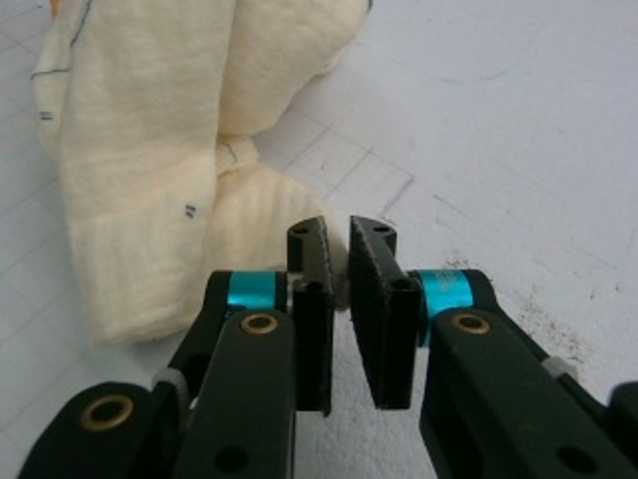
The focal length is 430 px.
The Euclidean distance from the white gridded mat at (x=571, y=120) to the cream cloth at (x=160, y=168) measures eighteen centimetres.
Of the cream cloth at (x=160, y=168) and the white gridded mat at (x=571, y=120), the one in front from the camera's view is the cream cloth.
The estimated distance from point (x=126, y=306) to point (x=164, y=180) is three centimetres.
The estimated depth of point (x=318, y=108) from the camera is eighteen centimetres.
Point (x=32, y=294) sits twelve centimetres from the camera.
